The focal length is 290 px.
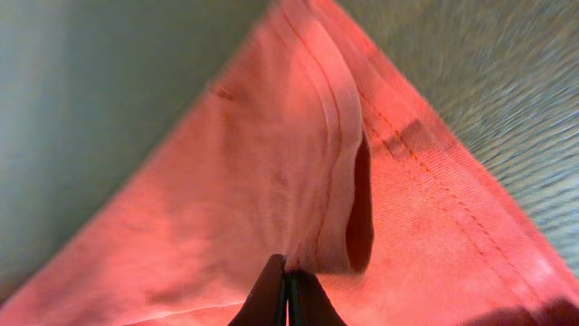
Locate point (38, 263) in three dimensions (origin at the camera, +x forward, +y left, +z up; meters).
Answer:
(0.266, 0.228, -0.093)

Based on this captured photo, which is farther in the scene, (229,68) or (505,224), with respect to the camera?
(229,68)

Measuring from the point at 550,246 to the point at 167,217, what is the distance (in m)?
0.169

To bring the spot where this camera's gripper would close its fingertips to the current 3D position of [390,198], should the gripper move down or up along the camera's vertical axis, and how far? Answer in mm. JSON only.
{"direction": "up", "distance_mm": 21}

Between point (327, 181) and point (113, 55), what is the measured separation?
14.5cm

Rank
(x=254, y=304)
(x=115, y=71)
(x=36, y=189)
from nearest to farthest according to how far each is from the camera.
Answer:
(x=254, y=304) → (x=115, y=71) → (x=36, y=189)

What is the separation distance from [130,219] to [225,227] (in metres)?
0.078

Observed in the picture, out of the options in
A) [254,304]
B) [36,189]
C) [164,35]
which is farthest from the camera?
[36,189]

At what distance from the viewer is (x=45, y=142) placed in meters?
0.222

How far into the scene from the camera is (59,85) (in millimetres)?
200

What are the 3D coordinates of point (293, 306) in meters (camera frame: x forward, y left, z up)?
(0.064, -0.001, -0.032)

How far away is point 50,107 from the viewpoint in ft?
0.687

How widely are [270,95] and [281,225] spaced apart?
0.188ft

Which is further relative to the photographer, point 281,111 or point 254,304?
point 281,111

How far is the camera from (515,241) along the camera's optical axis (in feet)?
0.307

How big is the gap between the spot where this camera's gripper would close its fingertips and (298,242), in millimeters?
34

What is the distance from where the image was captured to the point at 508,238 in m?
0.094

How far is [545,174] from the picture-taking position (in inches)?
3.45

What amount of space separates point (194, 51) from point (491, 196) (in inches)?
5.36

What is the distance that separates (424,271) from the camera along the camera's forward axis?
4.23 inches

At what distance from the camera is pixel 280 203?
0.131 meters

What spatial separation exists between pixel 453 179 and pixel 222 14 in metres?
0.116

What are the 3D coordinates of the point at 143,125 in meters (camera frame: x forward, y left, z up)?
(0.167, 0.082, 0.021)

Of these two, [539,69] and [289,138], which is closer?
[539,69]

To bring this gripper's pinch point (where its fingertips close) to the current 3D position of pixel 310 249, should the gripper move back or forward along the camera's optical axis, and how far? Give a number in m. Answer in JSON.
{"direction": "forward", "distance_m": 0.031}

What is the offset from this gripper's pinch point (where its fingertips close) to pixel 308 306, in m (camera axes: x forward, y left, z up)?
(-0.034, -0.005, 0.005)

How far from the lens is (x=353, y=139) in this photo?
110 millimetres
